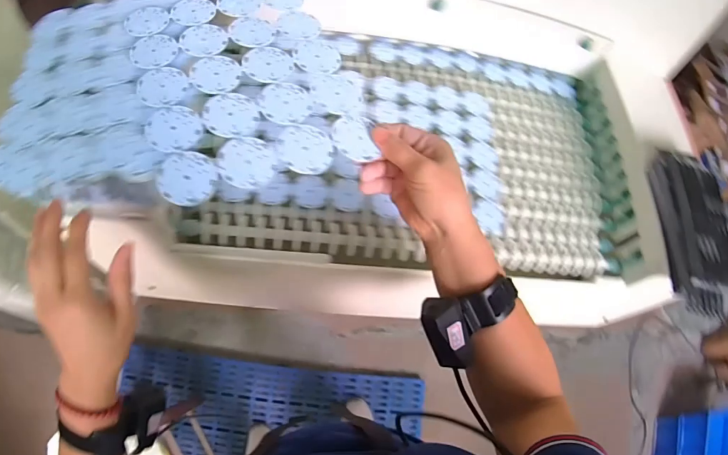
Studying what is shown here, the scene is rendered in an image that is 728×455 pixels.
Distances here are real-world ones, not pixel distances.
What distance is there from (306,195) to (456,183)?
0.852 feet

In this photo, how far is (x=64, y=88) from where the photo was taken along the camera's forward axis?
1.143 ft

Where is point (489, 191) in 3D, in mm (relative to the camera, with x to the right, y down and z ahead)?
(191, -56, 648)

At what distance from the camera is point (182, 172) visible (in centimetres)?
32.3

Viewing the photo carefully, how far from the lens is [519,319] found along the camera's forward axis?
0.39 meters

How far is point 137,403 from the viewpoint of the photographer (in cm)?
33.9

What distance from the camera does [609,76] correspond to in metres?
0.70

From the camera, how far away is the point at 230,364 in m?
1.38

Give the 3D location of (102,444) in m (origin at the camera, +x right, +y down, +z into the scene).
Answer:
(-0.219, 0.187, 0.296)

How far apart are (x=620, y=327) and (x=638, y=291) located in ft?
4.12

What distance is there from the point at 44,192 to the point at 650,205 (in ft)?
2.73

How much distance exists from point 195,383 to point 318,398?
416 mm

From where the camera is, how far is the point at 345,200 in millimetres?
590

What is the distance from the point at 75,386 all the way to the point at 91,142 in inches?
8.52

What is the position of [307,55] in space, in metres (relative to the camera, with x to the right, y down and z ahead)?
(-0.050, -0.168, 0.404)

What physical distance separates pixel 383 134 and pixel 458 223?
0.327ft

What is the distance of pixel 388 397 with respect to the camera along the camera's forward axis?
1.41 m

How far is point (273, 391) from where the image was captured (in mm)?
1346
